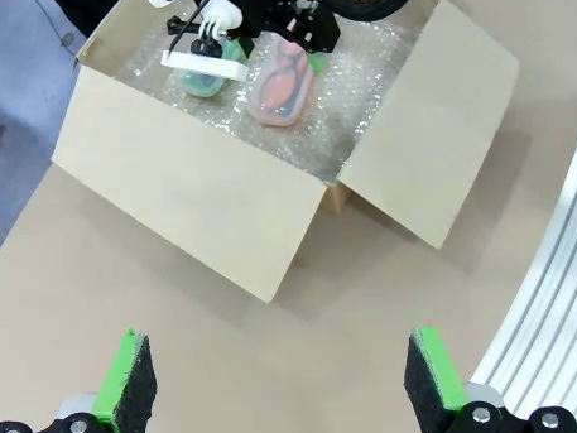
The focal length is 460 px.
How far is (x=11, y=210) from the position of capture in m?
1.669

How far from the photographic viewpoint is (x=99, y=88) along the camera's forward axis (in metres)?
0.497

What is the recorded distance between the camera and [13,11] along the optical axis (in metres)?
2.063

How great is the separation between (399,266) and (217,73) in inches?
10.71

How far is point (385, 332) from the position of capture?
0.464 m

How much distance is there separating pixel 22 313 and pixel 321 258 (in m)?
0.406

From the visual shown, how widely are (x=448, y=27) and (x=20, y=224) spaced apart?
1.984ft

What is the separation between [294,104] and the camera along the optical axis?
0.540m

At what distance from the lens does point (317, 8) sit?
1.393ft

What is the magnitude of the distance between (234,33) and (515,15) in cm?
40.2

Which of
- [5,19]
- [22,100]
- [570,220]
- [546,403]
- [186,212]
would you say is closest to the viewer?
[186,212]

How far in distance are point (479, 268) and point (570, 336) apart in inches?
9.26

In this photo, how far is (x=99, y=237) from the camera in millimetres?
547

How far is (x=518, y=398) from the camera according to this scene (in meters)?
0.536

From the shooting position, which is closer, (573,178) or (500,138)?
(500,138)

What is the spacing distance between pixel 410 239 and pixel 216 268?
0.689 ft

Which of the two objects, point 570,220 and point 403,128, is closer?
point 403,128

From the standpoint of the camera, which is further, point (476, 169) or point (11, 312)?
point (11, 312)

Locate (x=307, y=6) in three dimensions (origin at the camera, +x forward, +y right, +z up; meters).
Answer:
(0.430, 0.021, 0.211)

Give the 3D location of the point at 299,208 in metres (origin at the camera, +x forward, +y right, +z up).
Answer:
(0.421, 0.011, 0.007)

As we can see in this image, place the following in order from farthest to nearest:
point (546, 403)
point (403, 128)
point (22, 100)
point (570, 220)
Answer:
point (22, 100), point (570, 220), point (546, 403), point (403, 128)

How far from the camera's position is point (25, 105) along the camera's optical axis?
182.2 cm

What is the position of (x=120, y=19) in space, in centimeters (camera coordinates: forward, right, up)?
(53.3, -21.7, 25.9)
